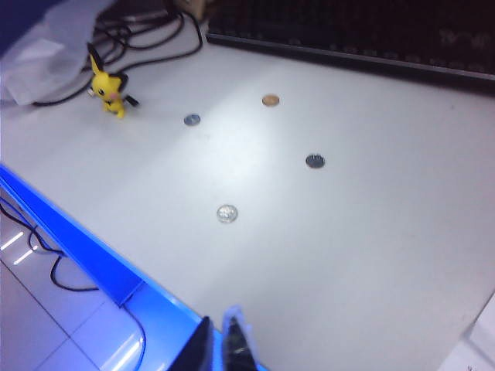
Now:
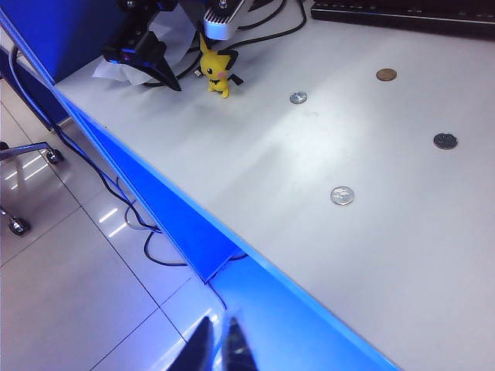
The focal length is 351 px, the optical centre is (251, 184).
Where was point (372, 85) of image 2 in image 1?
[258, 110]
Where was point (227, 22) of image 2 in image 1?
moved
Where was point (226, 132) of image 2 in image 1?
[119, 154]
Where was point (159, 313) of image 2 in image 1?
[70, 343]
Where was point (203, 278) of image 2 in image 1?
[117, 302]
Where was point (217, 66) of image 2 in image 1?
[109, 88]
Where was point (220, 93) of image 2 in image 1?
[116, 113]
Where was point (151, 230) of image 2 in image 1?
[59, 255]
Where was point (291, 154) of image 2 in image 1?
[183, 175]
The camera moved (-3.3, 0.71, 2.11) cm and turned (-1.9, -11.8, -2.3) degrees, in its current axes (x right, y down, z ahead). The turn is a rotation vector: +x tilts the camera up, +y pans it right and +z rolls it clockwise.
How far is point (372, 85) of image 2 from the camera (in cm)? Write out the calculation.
Match in image 1: (258, 110)
Lens distortion: small
With the camera's turn undone = (258, 110) rotated by (1.9, 11.8, 2.3) degrees = (335, 97)
Shift in x = 335 - 372 = -37 px
Pixels from centre = 335 - 251 = 84 px
Depth = (focal length · move right - pixels from centre · move ahead) / shift = (351 · (-3.3) - 84 · 2.11) / (-37) = (-1158.3 - 177.24) / (-37) = -1335.54 / (-37) = 36.1 cm
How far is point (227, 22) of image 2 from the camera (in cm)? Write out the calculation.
Match in image 1: it moved, so can't triangulate
Depth by eye ≈ 30.3 cm
